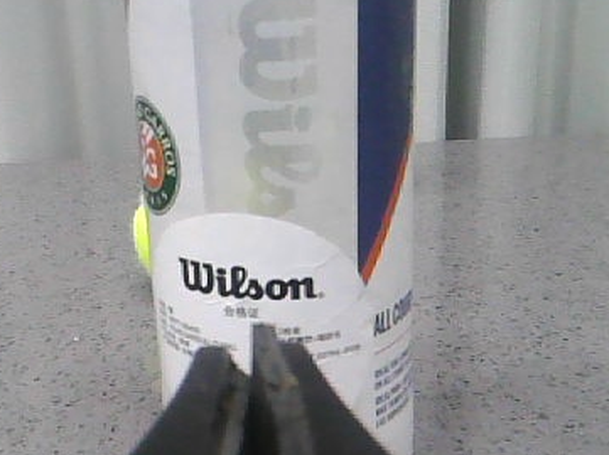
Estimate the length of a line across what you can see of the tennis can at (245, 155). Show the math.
Actual span ≈ 6.8 cm
Edge pixels: (140, 155), (410, 155)
Apparent span = 410 − 140 = 270 px
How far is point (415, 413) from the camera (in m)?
0.299
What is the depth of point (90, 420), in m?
0.306
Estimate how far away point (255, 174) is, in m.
0.194
